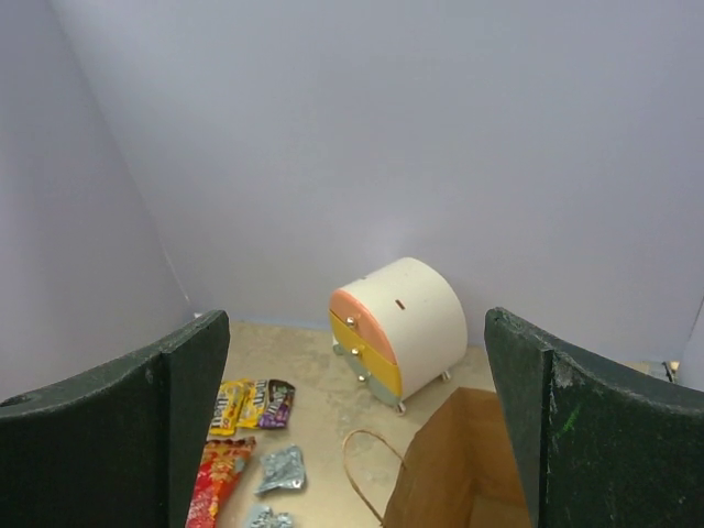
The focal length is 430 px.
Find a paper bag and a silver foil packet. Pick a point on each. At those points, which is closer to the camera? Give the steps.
Paper bag: pixel (458, 481), depth ≈ 62.9 cm
Silver foil packet: pixel (284, 470), depth ≈ 78.2 cm
Comparison: 62.9 < 78.2
Answer: paper bag
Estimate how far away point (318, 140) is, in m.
0.83
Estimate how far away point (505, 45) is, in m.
0.64
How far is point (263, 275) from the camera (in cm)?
108.6
